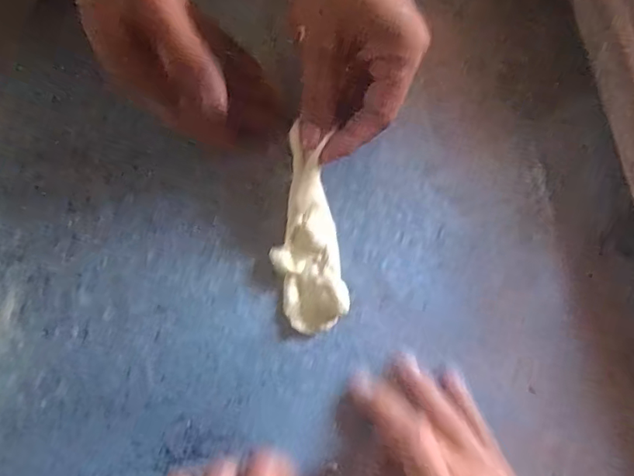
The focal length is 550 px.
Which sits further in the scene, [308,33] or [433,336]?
[433,336]

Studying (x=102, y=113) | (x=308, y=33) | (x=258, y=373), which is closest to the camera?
(x=308, y=33)

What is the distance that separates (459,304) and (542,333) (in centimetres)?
5.5

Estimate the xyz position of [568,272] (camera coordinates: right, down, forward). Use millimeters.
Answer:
(165, 23, 367)

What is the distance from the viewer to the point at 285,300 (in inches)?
14.17

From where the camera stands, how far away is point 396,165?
38.6cm

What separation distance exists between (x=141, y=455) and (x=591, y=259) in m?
0.315

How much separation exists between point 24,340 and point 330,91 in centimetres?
25.2

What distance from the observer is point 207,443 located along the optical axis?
347 mm

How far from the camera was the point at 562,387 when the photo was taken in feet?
1.150

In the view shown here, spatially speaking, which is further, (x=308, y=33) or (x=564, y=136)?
(x=564, y=136)

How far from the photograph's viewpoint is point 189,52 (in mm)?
317

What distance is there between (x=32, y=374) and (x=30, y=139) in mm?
163

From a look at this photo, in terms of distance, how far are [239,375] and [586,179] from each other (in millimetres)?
266

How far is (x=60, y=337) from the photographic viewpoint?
14.11 inches

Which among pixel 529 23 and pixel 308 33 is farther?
pixel 529 23

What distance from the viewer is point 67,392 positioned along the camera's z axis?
0.352 metres

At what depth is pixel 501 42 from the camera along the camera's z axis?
0.410 metres

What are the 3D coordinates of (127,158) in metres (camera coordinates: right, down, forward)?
(-0.134, -0.056, 0.388)

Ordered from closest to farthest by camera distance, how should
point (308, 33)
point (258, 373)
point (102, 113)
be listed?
1. point (308, 33)
2. point (258, 373)
3. point (102, 113)

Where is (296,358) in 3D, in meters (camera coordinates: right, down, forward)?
(-0.013, 0.077, 0.357)

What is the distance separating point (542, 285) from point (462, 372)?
0.260 feet

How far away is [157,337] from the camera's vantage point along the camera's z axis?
361 millimetres
